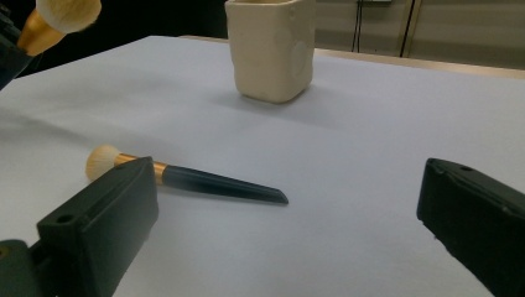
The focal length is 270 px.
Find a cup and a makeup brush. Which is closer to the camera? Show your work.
Cup: pixel (270, 24), depth ≈ 26.2 cm
Makeup brush: pixel (196, 181), depth ≈ 20.6 cm
Comparison: 20.6 < 26.2
Answer: makeup brush
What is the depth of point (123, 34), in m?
1.202
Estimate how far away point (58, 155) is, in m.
0.267
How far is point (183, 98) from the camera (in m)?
0.353
